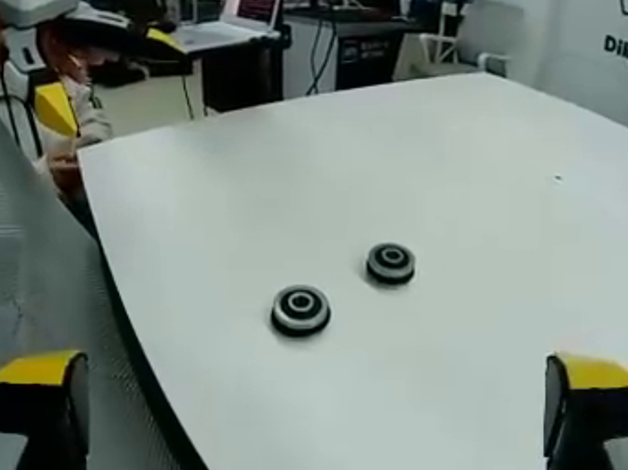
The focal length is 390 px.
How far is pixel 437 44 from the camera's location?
2212mm

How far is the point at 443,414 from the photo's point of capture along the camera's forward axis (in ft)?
0.770

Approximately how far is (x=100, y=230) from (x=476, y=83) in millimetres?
1006

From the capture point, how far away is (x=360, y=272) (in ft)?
1.150

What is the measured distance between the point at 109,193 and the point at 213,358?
11.01 inches

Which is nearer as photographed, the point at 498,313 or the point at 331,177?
the point at 498,313

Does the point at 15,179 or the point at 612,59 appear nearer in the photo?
the point at 15,179

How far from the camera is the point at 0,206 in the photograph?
8.75 inches

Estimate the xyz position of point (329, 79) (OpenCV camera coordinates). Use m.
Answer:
(0.096, -0.910, 2.160)

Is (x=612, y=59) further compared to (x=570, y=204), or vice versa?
(x=612, y=59)

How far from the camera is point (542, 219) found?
1.400ft

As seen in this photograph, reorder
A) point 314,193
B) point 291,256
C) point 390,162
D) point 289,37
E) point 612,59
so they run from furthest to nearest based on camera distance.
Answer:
point 612,59
point 289,37
point 390,162
point 314,193
point 291,256

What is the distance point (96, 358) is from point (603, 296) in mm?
459

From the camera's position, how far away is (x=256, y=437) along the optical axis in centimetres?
22.0

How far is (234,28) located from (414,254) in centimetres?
74.9

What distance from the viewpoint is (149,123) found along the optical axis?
2442 millimetres

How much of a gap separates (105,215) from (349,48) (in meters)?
2.065

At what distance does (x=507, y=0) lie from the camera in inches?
76.87

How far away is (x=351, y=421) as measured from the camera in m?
0.233

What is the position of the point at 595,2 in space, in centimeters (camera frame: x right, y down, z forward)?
(186.4, -140.4, 167.7)

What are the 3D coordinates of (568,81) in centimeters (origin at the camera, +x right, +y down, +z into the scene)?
(91.2, -50.5, 108.4)

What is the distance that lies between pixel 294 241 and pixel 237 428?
20.0 cm

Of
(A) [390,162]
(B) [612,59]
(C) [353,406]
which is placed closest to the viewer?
(C) [353,406]
